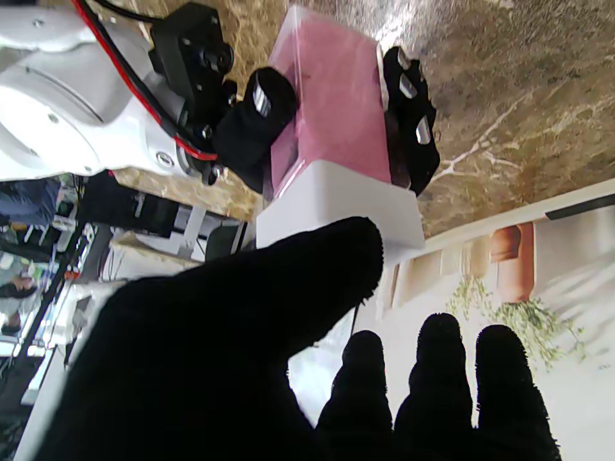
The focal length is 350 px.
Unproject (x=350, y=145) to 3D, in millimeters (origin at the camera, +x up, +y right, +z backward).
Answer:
(38, 20, -156)

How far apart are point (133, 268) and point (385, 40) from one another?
2096 mm

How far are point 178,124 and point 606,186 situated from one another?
577mm

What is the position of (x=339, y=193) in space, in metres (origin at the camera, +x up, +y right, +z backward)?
(0.015, 0.013, -0.137)

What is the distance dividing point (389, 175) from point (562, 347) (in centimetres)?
54.6

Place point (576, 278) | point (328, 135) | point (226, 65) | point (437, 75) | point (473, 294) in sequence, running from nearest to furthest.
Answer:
point (328, 135), point (226, 65), point (437, 75), point (576, 278), point (473, 294)

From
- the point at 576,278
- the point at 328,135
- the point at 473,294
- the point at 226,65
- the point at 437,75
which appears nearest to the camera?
the point at 328,135

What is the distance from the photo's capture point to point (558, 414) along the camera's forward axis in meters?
0.49

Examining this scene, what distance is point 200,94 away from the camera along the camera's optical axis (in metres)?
0.21

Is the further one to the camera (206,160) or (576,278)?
(576,278)

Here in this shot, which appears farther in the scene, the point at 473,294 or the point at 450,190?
the point at 473,294

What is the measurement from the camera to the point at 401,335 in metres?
0.87

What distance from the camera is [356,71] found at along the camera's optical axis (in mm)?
171

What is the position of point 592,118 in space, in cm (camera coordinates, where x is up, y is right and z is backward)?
(12.4, 31.4, -36.2)

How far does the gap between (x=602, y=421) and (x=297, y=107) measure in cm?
57.9

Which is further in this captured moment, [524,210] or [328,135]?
[524,210]

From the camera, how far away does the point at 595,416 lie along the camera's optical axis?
0.44m

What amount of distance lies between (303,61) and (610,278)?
56.8 cm

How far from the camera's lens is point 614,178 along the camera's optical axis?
0.46 meters

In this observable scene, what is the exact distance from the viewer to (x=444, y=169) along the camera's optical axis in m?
0.51

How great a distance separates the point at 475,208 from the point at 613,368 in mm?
308

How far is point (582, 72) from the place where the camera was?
0.31 meters

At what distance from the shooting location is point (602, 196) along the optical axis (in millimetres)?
510
